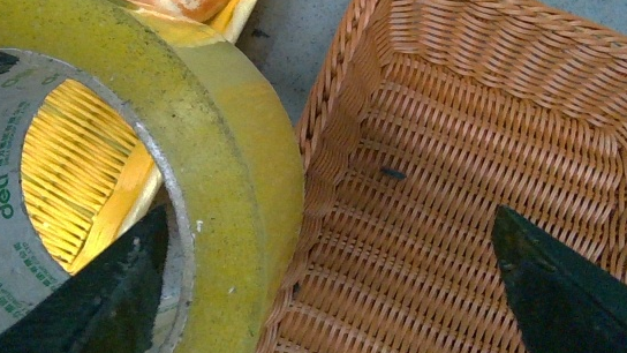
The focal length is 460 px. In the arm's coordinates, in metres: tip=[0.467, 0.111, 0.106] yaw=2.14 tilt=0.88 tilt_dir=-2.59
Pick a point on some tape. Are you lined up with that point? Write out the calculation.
Tape: pixel (210, 120)
Spot straight below the gripper: (313, 226)
Gap right in the picture ≈ -0.023 m
Gap up in the picture ≈ 0.015 m
Picture right, in the arm's axes = (cos(yaw), sin(yaw)) = (cos(2.14), sin(2.14)) = (-0.539, 0.842)
Picture up, in the arm's axes = (-sin(yaw), cos(yaw)) = (-0.842, -0.539)
Move = gap right × picture right + gap up × picture up = -0.023 × (-0.539, 0.842) + 0.015 × (-0.842, -0.539) = (0.000, -0.027) m
New position = tip + move = (0.467, 0.111) + (0.000, -0.027) = (0.467, 0.084) m
Length of the move = √(0.000² + (-0.027)²) = 0.027 m
Lined up (within 0.02 m)? 0.027 ≥ 0.02, so no
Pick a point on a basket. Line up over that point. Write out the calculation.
Basket: pixel (463, 97)
Spot straight below the gripper: (313, 226)
Gap right in the picture ≈ 0.118 m
Gap up in the picture ≈ 0.106 m
Picture right, in the arm's axes = (cos(yaw), sin(yaw)) = (cos(2.14), sin(2.14)) = (-0.539, 0.842)
Picture up, in the arm's axes = (-sin(yaw), cos(yaw)) = (-0.842, -0.539)
Move = gap right × picture right + gap up × picture up = 0.118 × (-0.539, 0.842) + 0.106 × (-0.842, -0.539) = (-0.153, 0.042) m
New position = tip + move = (0.467, 0.111) + (-0.153, 0.042) = (0.314, 0.153) m
Length of the move = √((-0.153)² + 0.042²) = 0.159 m
Already lined up (within 0.02 m)? 0.159 ≥ 0.02, so no
